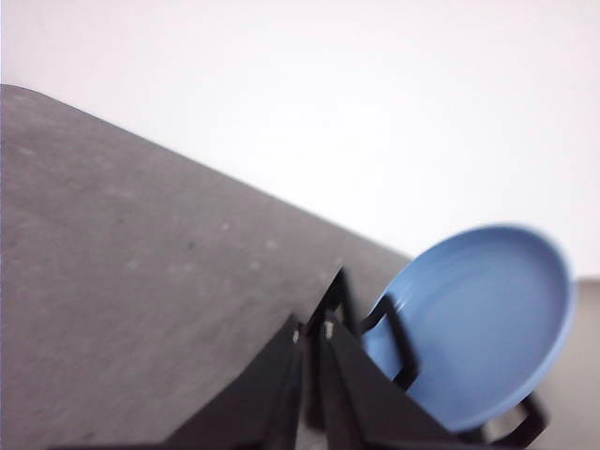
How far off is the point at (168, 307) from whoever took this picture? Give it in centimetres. 36.7 cm
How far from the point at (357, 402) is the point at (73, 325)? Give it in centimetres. 29.0 cm
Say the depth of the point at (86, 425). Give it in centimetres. 24.6 cm
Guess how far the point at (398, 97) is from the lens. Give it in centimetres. 68.6 cm
